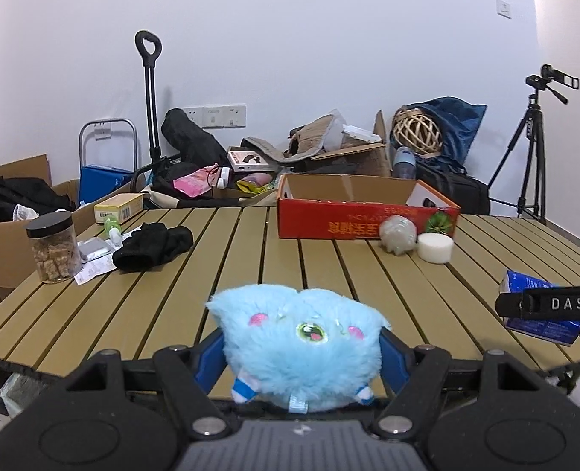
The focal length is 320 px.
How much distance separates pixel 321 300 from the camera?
0.15 metres

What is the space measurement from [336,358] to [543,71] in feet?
4.65

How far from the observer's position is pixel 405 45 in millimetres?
1108

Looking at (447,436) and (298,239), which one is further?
(298,239)

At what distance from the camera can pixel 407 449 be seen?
4.8 cm

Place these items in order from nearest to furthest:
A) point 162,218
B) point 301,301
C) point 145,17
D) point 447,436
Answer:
1. point 447,436
2. point 301,301
3. point 162,218
4. point 145,17

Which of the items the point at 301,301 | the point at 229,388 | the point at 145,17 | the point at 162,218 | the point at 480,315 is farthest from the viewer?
the point at 145,17

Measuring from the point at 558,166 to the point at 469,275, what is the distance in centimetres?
218.4

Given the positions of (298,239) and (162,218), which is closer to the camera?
(298,239)

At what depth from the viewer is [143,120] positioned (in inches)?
46.56

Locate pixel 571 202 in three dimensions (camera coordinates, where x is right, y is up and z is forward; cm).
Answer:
(205.7, 28.6, 165.6)

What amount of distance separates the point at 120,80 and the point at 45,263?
1067 millimetres

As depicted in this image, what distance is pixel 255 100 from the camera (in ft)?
3.91

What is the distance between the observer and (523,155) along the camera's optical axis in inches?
50.04

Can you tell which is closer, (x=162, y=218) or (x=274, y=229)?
(x=274, y=229)

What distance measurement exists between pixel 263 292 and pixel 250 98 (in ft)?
3.92

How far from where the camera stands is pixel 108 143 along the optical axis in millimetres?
1209

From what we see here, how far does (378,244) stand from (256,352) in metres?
0.46

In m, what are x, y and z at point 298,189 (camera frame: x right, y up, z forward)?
(0.019, 0.111, 0.761)

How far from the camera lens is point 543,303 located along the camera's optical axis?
133mm

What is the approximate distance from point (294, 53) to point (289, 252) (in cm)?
97.1

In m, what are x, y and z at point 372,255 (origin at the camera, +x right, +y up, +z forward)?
(0.134, -0.031, 0.505)

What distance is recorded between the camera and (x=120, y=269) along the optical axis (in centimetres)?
45.0
